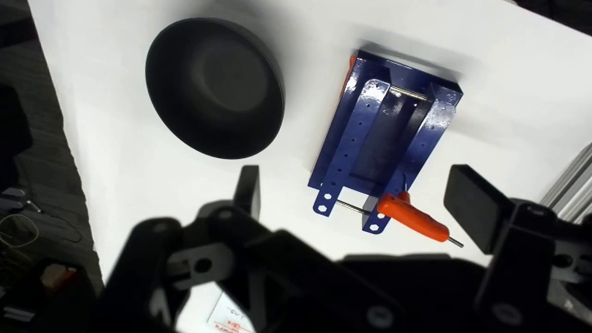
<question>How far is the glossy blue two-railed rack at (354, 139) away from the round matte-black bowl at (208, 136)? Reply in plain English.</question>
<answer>Straight line: 0.211 m.</answer>
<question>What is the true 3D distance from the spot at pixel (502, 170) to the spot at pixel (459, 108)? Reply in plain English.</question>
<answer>Just about 0.107 m.</answer>
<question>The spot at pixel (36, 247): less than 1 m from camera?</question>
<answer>No.</answer>
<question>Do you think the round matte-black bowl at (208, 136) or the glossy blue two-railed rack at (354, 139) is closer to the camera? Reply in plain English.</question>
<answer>Going with the glossy blue two-railed rack.</answer>
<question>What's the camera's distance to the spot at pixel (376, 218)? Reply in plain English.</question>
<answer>Its depth is about 0.421 m.</answer>
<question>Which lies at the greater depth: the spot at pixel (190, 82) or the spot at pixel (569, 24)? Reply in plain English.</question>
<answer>It's the spot at pixel (190, 82).</answer>
